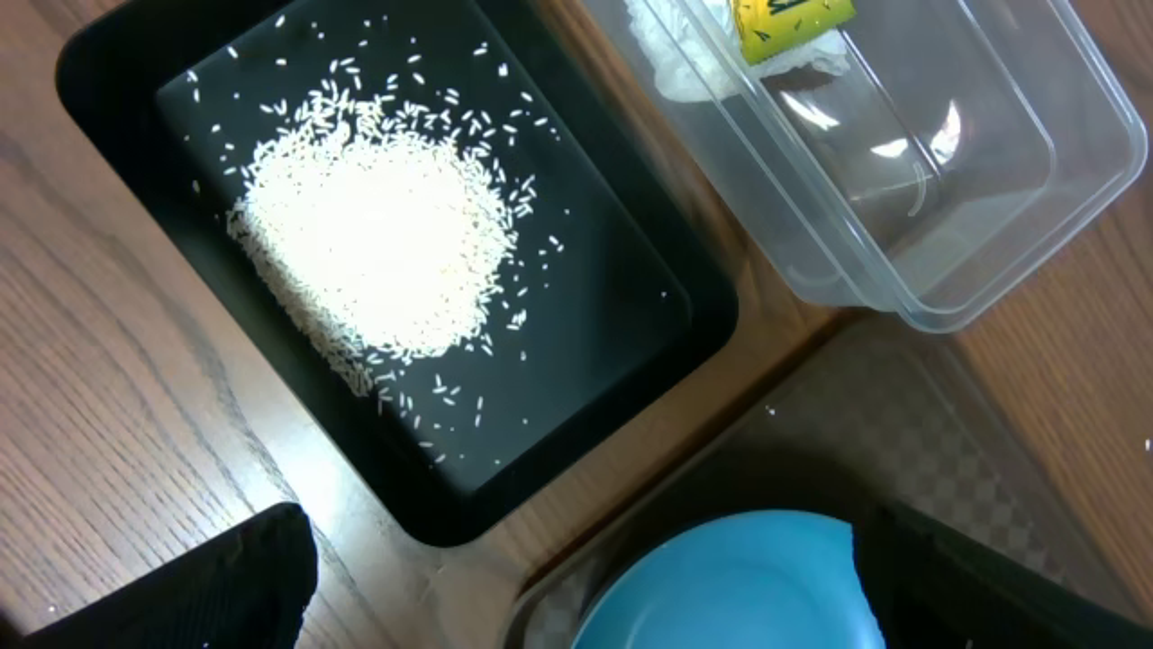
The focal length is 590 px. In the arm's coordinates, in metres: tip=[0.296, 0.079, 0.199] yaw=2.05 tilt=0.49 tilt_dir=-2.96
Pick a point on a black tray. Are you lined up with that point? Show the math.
Black tray: pixel (635, 312)
Going straight down, the gripper lands at: (518, 395)
Offset right in the image: about 0.061 m
Offset up in the image: about 0.044 m
Image right, in the arm's axes = (cos(yaw), sin(yaw)) = (cos(2.05), sin(2.05)) = (-0.461, 0.887)
Image up, in the arm's axes = (-sin(yaw), cos(yaw)) = (-0.887, -0.461)
Move = offset right * image right + offset up * image up = 0.061 * (-0.461, 0.887) + 0.044 * (-0.887, -0.461) = (-0.067, 0.034) m
New position = tip + move = (0.296, 0.079) + (-0.067, 0.034) = (0.229, 0.113) m
Length of the move = sqrt((-0.067)^2 + 0.034^2) = 0.075 m
Lined up (within 0.02 m)? 0.075 >= 0.02, so no
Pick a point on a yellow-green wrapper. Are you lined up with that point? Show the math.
Yellow-green wrapper: pixel (766, 35)
Going straight down, the gripper lands at: (518, 395)
Offset right in the image: about 0.113 m
Offset up in the image: about 0.174 m
Image right, in the arm's axes = (cos(yaw), sin(yaw)) = (cos(2.05), sin(2.05)) = (-0.461, 0.887)
Image up, in the arm's axes = (-sin(yaw), cos(yaw)) = (-0.887, -0.461)
Move = offset right * image right + offset up * image up = 0.113 * (-0.461, 0.887) + 0.174 * (-0.887, -0.461) = (-0.206, 0.020) m
New position = tip + move = (0.296, 0.079) + (-0.206, 0.020) = (0.090, 0.099) m
Length of the move = sqrt((-0.206)^2 + 0.020^2) = 0.207 m
Lined up (within 0.02 m)? 0.207 >= 0.02, so no
